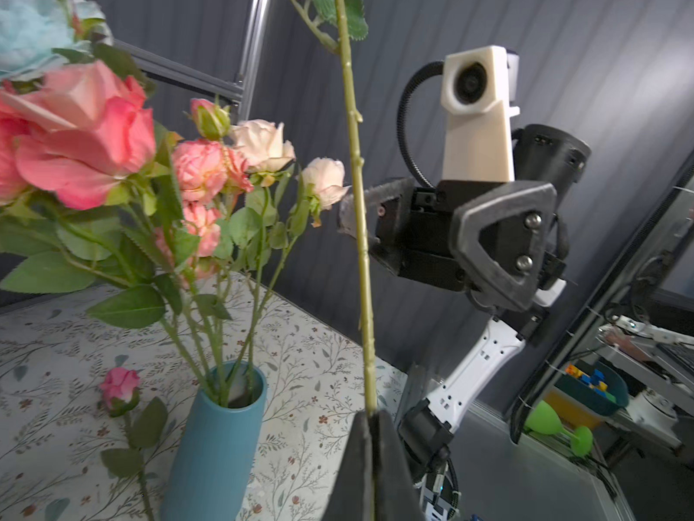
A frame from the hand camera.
<question>In this picture, how far from the camera is the spot at (306, 466)? Report lengths in millimetres. Don't use digits.</question>
<answer>five hundred five millimetres</answer>
<question>depth from camera for the loose flower located at (119, 391)
Report lengths in millimetres. Don't use digits.</question>
<answer>four hundred seventy-four millimetres</answer>
<question>How far away does the spot at (570, 322) sit from the point where this was shot? Report lengths in millimetres. Don't use digits.</question>
<answer>six hundred forty-eight millimetres</answer>
<question>For the spot at (272, 133) and the spot at (53, 269), whose distance to the camera is larger?</question>
<answer>the spot at (272, 133)</answer>
